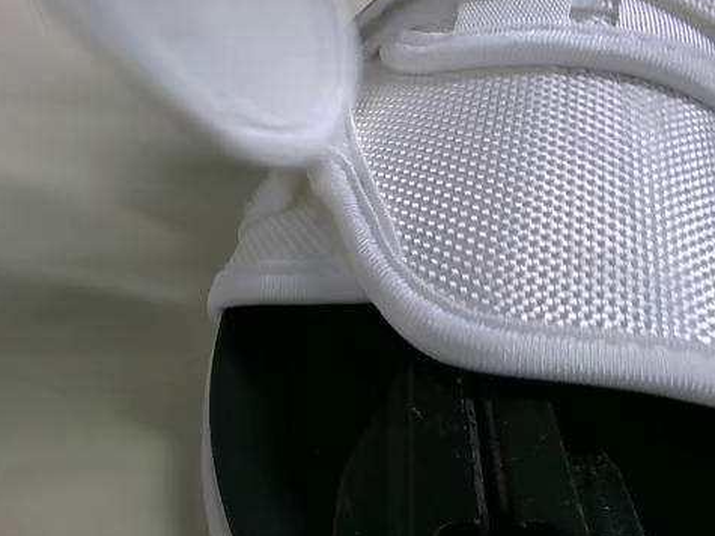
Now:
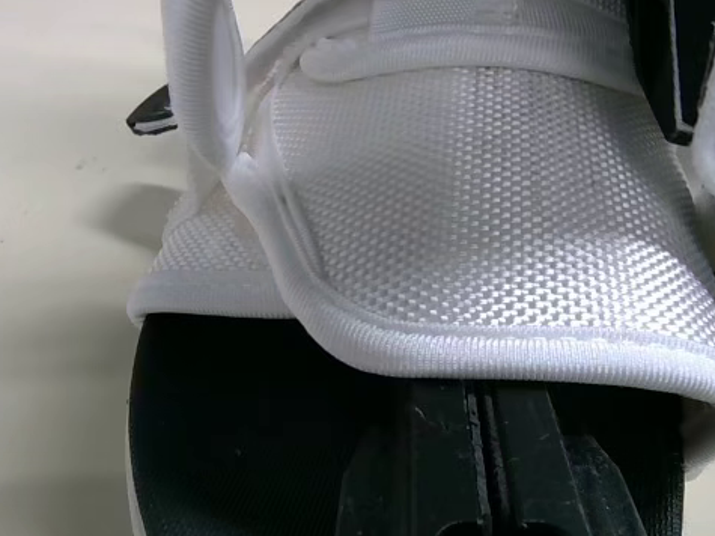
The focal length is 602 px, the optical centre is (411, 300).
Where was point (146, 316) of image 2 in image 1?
[225, 310]
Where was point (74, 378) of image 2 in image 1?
[153, 370]
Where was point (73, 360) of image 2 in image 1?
[150, 352]
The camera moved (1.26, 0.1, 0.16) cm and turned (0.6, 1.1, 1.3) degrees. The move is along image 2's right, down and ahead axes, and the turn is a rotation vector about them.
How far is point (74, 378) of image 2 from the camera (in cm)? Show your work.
Match in image 1: (153, 370)
Lens distortion: small
With the camera's turn undone = (153, 370) rotated by (-0.6, -1.1, -1.3) degrees = (141, 383)
Disparity in x = 141 - 74 = 67 px
Pixels from centre = 141 - 411 = -270 px
Depth = (focal length * move right - pixels from centre * move ahead) / disparity = (602 * 1.26 - (-270) * 0.16) / 67 = (758.52 - (-43.2)) / 67 = 801.72 / 67 = 12.0 cm
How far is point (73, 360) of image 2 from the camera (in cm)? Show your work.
Match in image 1: (150, 352)
Lens distortion: small
With the camera's turn undone = (150, 352) rotated by (-0.6, -1.1, -1.3) degrees = (137, 365)
Disparity in x = 137 - 73 = 64 px
Pixels from centre = 137 - 411 = -274 px
Depth = (focal length * move right - pixels from centre * move ahead) / disparity = (602 * 1.26 - (-274) * 0.16) / 64 = (758.52 - (-43.84)) / 64 = 802.36 / 64 = 12.5 cm
